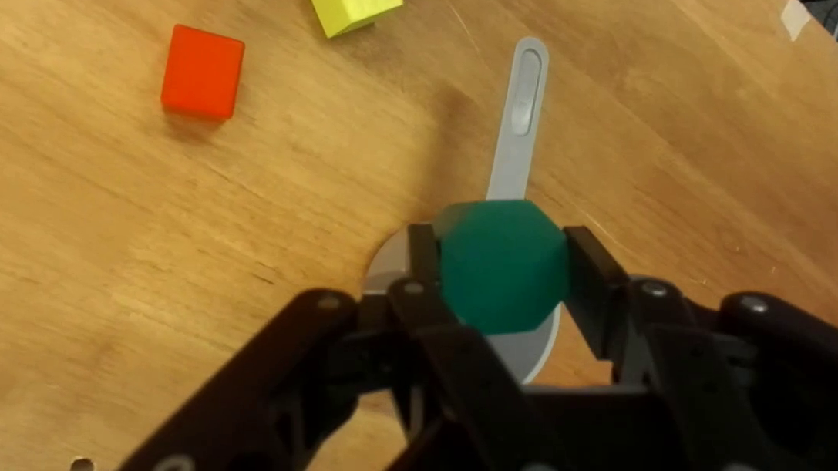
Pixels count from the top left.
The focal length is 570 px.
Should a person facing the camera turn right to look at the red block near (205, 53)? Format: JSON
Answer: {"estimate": "yes"}
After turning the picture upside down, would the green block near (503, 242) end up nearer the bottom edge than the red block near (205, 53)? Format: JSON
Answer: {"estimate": "no"}
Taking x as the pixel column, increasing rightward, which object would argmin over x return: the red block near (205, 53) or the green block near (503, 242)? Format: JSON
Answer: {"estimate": "the red block"}
